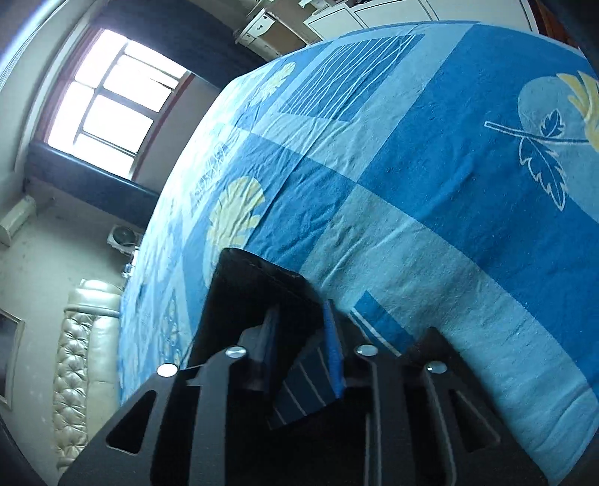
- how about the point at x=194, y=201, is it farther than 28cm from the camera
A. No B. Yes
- B
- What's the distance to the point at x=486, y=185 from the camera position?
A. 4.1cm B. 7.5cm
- B
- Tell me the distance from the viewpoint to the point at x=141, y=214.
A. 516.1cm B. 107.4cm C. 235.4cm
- C
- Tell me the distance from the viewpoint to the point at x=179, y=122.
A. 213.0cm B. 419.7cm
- A
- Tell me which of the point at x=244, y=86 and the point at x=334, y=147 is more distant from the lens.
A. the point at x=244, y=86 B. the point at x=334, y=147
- A
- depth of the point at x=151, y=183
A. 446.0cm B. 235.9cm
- B
